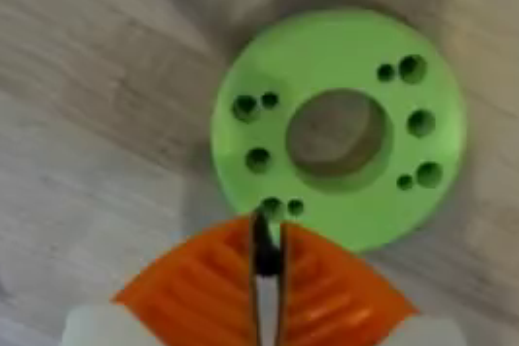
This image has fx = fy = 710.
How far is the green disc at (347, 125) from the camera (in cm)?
25.0
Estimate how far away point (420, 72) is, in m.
0.240
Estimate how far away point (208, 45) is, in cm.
25.4
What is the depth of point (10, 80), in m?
0.259
